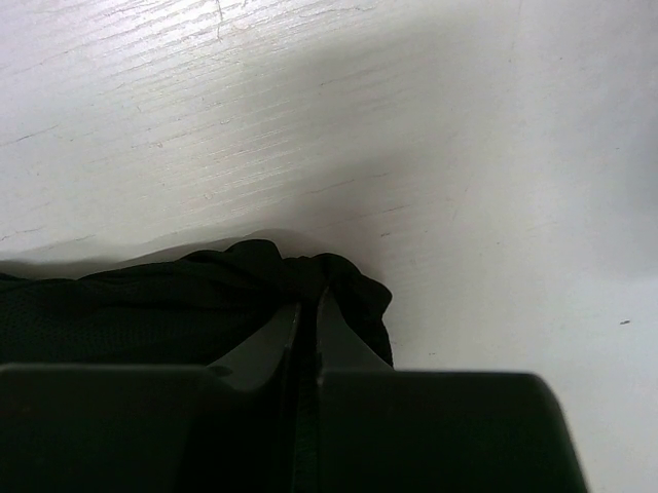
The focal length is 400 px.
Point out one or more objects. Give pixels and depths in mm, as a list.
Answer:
- shorts (154, 297): 148 mm

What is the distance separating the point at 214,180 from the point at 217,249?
0.026m

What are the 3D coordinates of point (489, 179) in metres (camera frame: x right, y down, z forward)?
(0.056, -0.026, 0.141)

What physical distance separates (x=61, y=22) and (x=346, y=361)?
0.120 meters

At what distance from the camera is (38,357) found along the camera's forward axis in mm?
149

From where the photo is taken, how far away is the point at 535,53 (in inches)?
4.83

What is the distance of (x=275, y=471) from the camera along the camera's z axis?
2.67 inches

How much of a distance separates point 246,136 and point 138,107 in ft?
0.110

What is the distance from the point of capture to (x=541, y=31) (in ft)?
0.393

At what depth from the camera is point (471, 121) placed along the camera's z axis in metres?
0.131

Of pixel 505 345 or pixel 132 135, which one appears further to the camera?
pixel 505 345

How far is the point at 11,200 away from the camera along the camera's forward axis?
0.438ft

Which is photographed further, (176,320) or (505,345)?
(505,345)

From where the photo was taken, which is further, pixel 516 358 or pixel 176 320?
pixel 516 358

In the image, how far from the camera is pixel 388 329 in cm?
17.0

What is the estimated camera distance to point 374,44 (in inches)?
4.68

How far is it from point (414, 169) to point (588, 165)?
6.3 cm

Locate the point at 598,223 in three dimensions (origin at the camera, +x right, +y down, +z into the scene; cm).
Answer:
(10.3, -1.1, 15.2)
